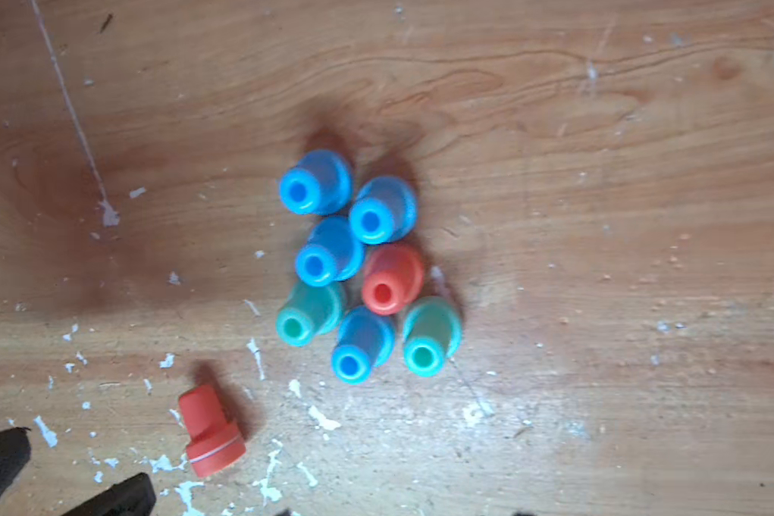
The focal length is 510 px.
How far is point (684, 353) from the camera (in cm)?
21.5
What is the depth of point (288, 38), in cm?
21.8
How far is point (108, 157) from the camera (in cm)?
25.0
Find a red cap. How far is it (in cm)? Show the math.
Location: (216, 446)
Opposite edges: (187, 392), (225, 468)
Size in the image = √((225 − 187)² + (468 − 392)²) = 85 px
Physical size ≈ 4.2 cm
Distance = focal length × physical size ÷ size in the image = 510 × 4.2 ÷ 85 = 25.2 cm
